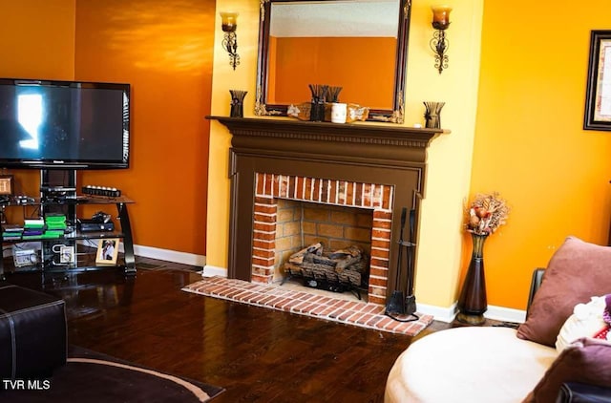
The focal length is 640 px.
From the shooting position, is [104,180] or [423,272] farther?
[104,180]

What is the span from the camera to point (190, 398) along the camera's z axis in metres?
2.81

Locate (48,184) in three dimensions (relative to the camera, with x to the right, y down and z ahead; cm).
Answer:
(-202, -13, 498)

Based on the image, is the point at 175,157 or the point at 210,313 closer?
the point at 210,313

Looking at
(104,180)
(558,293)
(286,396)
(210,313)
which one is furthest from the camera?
(104,180)

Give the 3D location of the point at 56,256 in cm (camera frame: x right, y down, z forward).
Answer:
(-198, 44, 505)

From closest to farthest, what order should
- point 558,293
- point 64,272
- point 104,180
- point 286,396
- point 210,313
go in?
point 558,293 < point 286,396 < point 210,313 < point 64,272 < point 104,180

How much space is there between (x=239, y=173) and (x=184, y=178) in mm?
822

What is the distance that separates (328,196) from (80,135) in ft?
6.73

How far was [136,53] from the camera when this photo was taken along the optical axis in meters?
5.49

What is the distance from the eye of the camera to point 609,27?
3.82 m

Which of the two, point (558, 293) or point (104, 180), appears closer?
point (558, 293)

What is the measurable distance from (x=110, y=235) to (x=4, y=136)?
1.08 m

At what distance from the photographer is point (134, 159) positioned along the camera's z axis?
220 inches

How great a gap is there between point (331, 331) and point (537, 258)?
1.45 m

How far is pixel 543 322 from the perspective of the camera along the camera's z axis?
8.02 feet

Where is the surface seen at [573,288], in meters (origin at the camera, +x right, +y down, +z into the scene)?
(1.02, 0.33, 2.43)

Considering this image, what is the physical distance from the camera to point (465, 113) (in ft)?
13.2

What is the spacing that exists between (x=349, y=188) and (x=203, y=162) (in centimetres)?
148

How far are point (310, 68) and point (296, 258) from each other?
1.39m

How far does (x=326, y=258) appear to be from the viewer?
184 inches

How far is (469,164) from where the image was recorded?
4.23 meters

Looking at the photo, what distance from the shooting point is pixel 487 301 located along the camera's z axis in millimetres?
4309
